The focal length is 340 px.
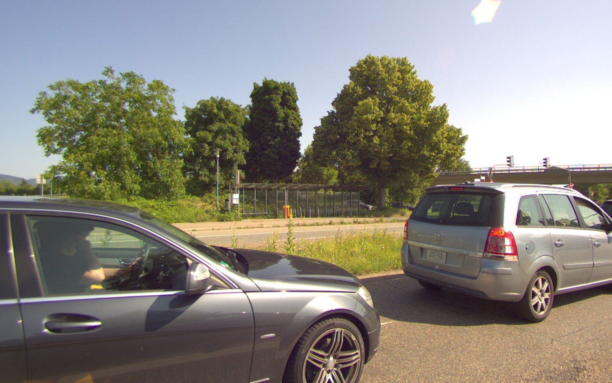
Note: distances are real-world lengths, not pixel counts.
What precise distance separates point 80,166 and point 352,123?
20.3m

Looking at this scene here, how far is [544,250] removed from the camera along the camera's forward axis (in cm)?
424

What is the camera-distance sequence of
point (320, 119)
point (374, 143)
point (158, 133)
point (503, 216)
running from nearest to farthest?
point (503, 216), point (158, 133), point (374, 143), point (320, 119)

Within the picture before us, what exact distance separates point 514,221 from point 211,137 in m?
27.7

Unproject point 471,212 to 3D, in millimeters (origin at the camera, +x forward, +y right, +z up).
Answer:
(4208, 2032, -250)

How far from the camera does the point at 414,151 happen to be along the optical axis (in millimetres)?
29280

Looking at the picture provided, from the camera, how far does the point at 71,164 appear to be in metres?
21.3

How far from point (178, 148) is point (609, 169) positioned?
240 feet

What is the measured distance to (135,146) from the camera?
2485cm

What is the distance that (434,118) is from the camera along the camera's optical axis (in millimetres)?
27741

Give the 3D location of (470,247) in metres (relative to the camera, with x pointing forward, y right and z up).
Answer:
(4.05, 1.95, -0.63)

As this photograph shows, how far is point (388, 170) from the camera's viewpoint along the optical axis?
32.1m

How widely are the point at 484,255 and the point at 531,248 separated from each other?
2.42 feet

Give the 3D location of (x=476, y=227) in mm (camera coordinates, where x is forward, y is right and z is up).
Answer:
(4066, 2026, -411)

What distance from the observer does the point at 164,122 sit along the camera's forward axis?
79.6 feet

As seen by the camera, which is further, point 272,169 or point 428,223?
point 272,169

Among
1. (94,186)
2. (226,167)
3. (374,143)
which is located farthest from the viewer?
(226,167)

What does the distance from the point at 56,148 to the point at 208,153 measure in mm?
11034

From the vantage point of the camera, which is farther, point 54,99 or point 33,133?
point 33,133

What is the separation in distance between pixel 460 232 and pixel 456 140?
95.7 feet

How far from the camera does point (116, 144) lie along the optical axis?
77.7 feet

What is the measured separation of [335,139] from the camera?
107ft

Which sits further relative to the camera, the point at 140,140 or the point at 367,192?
the point at 367,192
